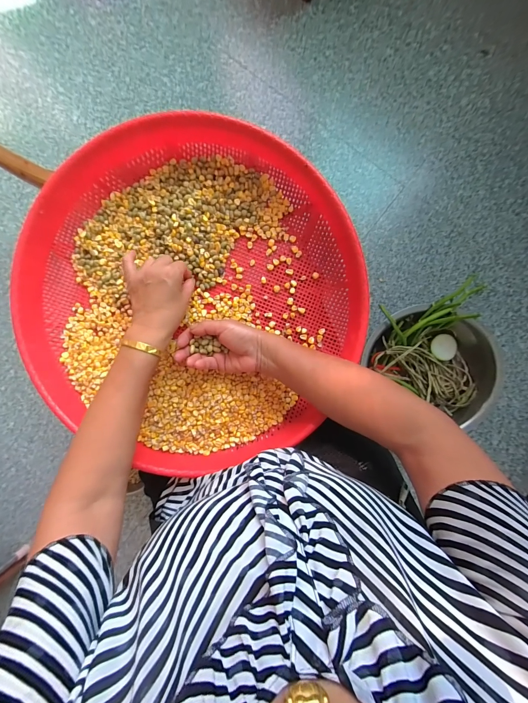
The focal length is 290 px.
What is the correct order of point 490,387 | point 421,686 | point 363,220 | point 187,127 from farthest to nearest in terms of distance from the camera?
point 363,220 → point 490,387 → point 187,127 → point 421,686

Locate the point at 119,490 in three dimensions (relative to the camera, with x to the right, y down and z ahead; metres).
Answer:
(-0.157, 0.150, 0.308)

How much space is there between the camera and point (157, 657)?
0.17 metres

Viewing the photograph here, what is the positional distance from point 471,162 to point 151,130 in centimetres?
84.8

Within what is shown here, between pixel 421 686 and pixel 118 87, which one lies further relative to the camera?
pixel 118 87

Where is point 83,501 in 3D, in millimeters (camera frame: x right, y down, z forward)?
(-177, 146, 277)

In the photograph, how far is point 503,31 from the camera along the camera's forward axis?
0.76 metres

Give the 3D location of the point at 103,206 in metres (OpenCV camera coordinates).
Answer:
(-0.241, -0.216, 0.424)

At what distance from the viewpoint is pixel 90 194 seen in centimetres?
41.3

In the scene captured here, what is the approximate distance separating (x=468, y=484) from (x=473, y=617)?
9.0cm

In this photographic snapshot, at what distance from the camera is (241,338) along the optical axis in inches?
14.89

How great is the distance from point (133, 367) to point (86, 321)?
17.8cm

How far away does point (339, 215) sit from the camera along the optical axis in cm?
36.8

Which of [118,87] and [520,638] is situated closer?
[520,638]

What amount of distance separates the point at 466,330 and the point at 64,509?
35.85 inches

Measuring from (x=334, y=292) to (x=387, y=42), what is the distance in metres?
0.85

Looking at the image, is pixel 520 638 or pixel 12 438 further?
pixel 12 438

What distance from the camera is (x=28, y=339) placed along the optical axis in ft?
1.28

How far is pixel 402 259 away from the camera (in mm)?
827

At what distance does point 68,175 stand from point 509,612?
0.60 metres

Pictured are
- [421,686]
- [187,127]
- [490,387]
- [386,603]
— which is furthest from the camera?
[490,387]

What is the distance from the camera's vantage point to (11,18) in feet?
2.73

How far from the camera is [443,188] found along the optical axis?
801 millimetres
